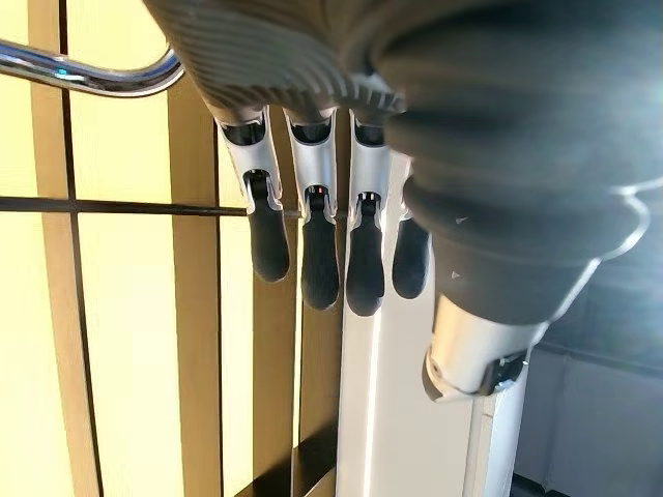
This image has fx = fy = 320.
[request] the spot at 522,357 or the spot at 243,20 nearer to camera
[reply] spot at 243,20
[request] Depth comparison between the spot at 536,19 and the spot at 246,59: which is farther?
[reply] spot at 246,59
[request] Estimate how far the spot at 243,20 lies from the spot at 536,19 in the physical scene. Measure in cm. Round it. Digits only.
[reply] 5
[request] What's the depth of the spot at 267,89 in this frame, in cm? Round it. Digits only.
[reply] 8
